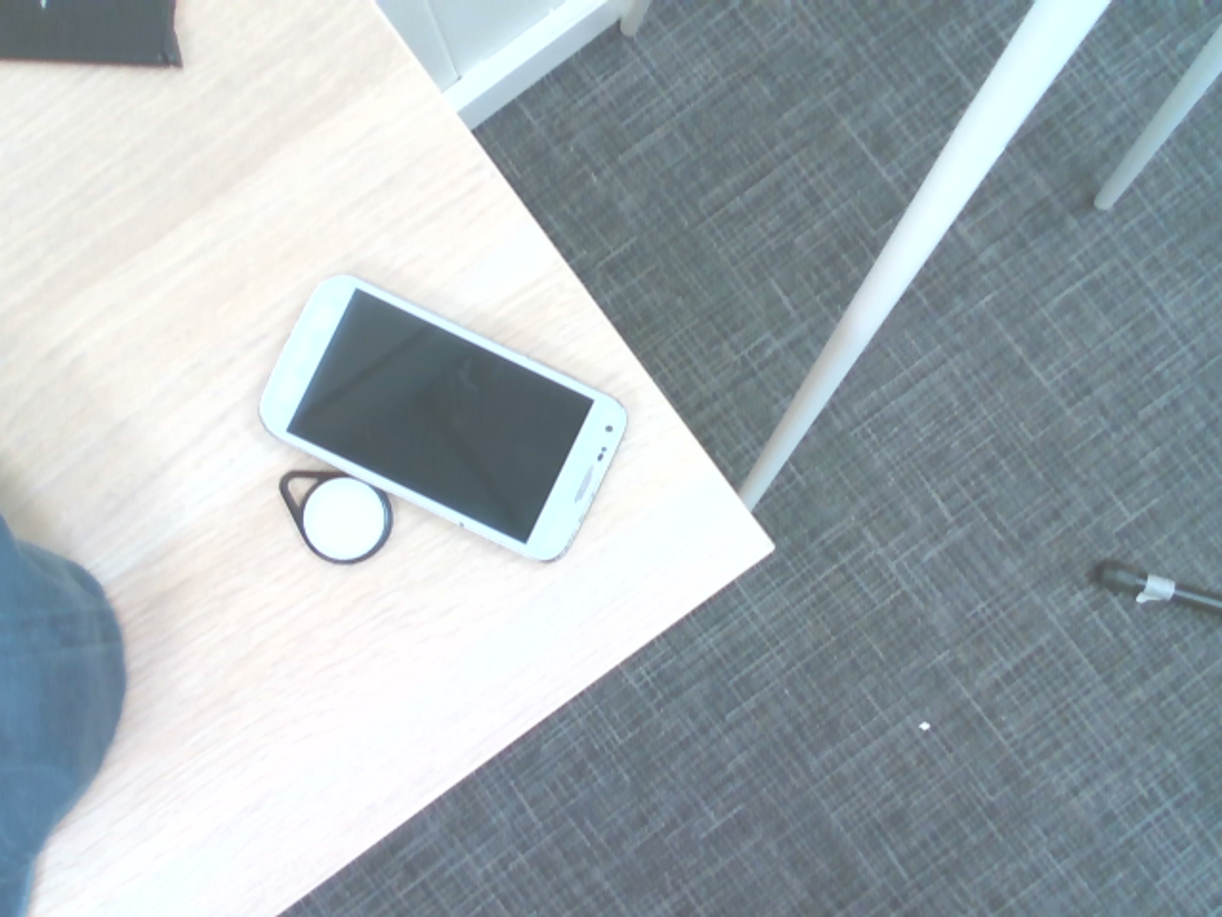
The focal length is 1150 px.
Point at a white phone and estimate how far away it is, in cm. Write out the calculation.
Location: (443, 413)
Edge pixels: (283, 344), (596, 490)
Apparent size = √((596 − 283)² + (490 − 344)²) = 345 px
Real size ≈ 13.8 cm
Distance = focal length × real size / apparent size = 1150 × 13.8 / 345 = 46.0 cm
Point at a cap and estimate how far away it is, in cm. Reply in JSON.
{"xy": [48, 736], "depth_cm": 40.5}
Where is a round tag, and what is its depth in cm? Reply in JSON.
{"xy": [346, 518], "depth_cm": 46.6}
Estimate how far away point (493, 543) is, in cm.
46.7
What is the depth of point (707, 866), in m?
1.17
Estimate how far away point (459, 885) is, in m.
1.17
